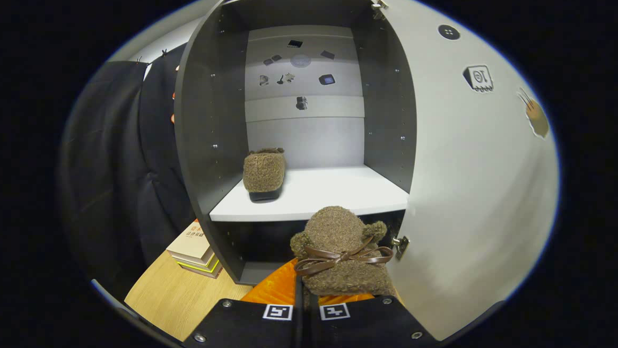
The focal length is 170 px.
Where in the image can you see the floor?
(183, 297)

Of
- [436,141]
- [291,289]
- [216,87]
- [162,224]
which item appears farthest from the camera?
[162,224]

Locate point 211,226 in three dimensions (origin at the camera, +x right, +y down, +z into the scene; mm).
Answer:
(-153, 92, 229)

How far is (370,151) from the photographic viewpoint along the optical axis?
0.46 meters

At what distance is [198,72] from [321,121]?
34.8 centimetres

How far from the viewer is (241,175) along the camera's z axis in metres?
0.40

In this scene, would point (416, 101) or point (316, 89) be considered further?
point (316, 89)

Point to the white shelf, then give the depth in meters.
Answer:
[331,193], 0.307 meters

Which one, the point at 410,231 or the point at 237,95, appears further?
the point at 237,95

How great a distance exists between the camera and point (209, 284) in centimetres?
34.1

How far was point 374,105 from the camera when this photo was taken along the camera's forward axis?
0.39m

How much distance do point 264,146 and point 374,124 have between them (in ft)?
1.01

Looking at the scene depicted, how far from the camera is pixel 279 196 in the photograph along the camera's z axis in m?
0.30

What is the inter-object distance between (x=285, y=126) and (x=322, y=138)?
111 millimetres

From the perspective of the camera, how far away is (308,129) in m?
0.47

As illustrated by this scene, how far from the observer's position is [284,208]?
0.26m

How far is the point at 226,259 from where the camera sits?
0.813 ft

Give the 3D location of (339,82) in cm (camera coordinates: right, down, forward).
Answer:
(8.9, -30.8, 43.7)

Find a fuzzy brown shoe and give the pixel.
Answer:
[341, 254]

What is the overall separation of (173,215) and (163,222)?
0.308 ft

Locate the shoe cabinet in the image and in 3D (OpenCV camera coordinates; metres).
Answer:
[199,127], at (-0.168, -0.087, 0.222)
